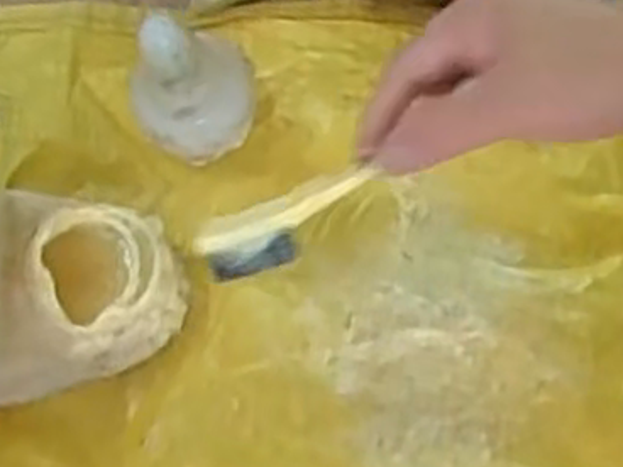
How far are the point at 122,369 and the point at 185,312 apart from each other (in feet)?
0.145

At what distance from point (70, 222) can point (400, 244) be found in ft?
0.584

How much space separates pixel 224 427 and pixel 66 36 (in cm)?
25.0

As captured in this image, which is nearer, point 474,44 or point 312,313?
point 474,44

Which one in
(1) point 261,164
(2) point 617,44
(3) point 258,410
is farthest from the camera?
(1) point 261,164

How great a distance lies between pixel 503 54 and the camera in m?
0.432

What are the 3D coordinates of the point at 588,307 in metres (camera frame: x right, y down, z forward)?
(0.142, 0.037, 0.592)

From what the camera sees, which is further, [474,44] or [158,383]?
[158,383]

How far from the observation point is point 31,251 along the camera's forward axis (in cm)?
57.3

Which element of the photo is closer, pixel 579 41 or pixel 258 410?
pixel 579 41

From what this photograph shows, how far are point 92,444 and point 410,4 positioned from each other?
0.315 meters

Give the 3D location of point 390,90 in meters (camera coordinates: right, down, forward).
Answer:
(0.032, -0.058, 0.460)

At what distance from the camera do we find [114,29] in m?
0.678

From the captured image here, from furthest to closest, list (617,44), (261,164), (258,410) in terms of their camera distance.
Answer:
(261,164) → (258,410) → (617,44)

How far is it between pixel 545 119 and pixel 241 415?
0.780 ft

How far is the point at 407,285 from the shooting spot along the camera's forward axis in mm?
599

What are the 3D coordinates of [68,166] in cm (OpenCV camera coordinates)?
(-13.8, -3.8, 64.7)

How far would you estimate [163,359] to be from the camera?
606mm

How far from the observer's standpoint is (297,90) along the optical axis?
65.6 cm

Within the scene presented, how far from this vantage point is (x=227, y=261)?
1.629 ft

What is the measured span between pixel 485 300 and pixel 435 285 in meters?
0.027

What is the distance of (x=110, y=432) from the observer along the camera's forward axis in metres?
0.594

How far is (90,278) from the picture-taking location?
1.968 feet
